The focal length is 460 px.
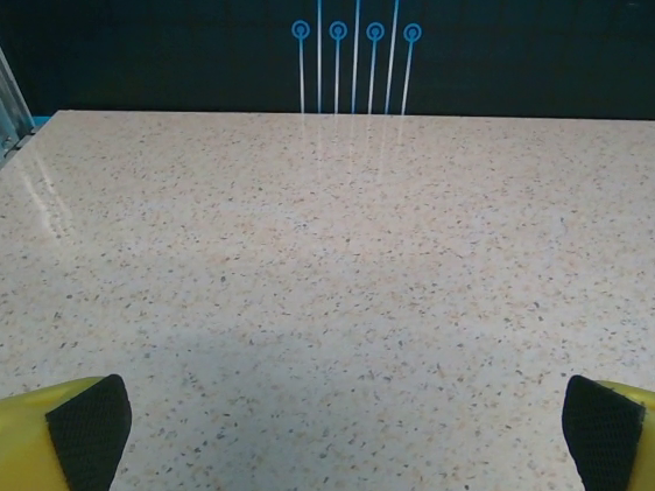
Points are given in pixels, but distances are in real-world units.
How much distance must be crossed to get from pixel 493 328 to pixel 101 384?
0.813ft

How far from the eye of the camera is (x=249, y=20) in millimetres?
439

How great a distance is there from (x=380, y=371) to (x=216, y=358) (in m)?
0.096

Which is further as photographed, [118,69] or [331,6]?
[118,69]

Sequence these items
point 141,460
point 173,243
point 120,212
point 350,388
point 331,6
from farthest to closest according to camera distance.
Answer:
point 331,6 > point 120,212 > point 173,243 > point 350,388 > point 141,460

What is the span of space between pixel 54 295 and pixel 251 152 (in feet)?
0.690

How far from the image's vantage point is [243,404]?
0.247 meters

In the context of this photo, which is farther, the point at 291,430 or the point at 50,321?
the point at 50,321

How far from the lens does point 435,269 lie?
321 millimetres

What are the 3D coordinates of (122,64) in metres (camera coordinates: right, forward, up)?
(-0.212, 0.470, 0.187)

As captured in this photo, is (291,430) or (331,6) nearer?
(291,430)

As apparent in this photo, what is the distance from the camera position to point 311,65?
46.6cm

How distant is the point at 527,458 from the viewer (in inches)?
8.84

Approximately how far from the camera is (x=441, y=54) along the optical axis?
0.456 meters

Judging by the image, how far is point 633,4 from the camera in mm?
420

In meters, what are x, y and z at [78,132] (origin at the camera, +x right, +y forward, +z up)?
(-0.251, 0.460, 0.114)

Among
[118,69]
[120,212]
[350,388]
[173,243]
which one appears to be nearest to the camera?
[350,388]

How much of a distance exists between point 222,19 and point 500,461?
1.428ft

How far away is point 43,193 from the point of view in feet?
1.264

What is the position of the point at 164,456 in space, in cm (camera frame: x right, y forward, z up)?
(-8.0, 22.6, -10.4)

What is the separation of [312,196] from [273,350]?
154 mm

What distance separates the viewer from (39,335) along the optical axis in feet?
0.914

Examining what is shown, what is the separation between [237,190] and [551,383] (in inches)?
10.83
